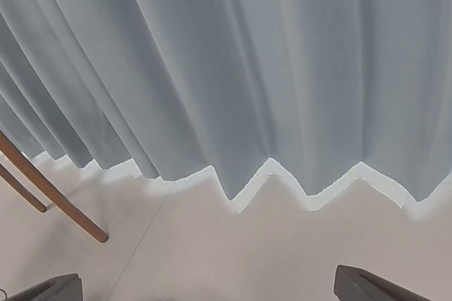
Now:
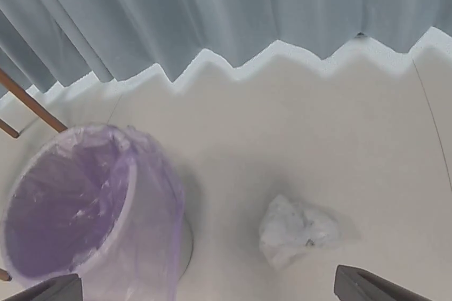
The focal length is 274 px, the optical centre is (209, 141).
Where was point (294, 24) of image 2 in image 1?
[388, 150]
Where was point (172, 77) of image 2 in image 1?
[229, 193]
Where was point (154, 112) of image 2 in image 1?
[203, 231]
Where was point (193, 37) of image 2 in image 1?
[260, 144]
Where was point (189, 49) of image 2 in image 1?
[253, 158]
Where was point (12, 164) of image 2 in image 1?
[34, 242]
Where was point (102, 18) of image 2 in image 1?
[154, 112]
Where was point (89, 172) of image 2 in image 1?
out of view
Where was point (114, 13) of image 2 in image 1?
[168, 107]
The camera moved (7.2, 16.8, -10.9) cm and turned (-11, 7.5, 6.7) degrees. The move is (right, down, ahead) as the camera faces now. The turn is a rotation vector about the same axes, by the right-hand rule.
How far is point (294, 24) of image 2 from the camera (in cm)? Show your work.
Same point in image 1: (388, 150)
Lens distortion: too large to triangulate
Depth ≈ 59.9 cm
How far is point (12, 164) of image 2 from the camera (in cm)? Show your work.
Same point in image 1: (34, 242)
Lens distortion: too large to triangulate
Depth ≈ 81.7 cm
